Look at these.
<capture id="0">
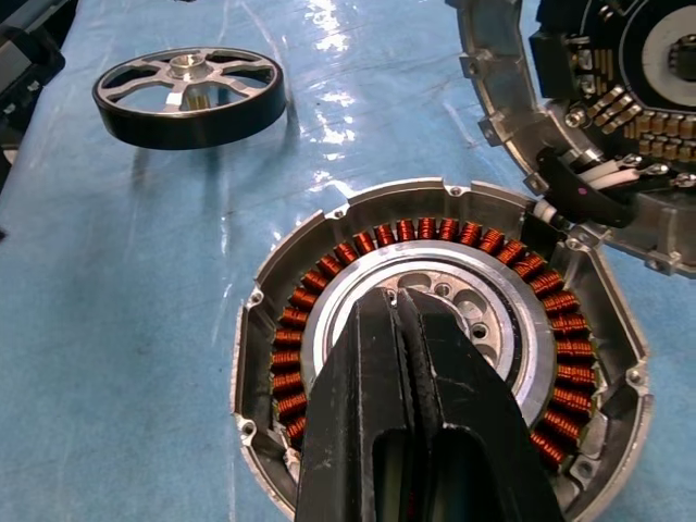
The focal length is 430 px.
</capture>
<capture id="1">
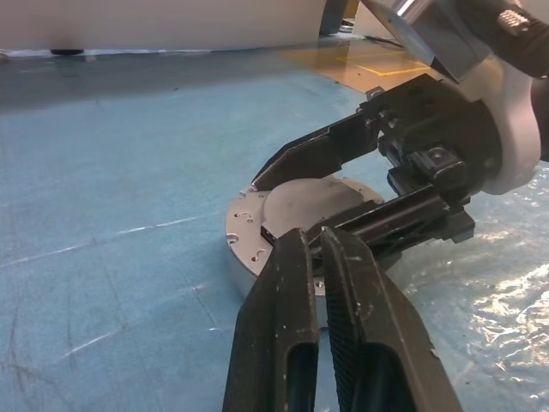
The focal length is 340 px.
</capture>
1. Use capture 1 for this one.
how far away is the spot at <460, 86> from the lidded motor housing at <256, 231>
roughly 11.1 cm
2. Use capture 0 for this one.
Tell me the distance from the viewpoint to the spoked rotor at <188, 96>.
roughly 18.9 cm
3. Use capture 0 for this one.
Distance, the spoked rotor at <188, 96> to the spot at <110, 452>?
roughly 14.5 cm
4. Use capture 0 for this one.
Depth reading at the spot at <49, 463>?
roughly 14.0 cm
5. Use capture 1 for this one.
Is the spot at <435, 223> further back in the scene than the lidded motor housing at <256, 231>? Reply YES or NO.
NO
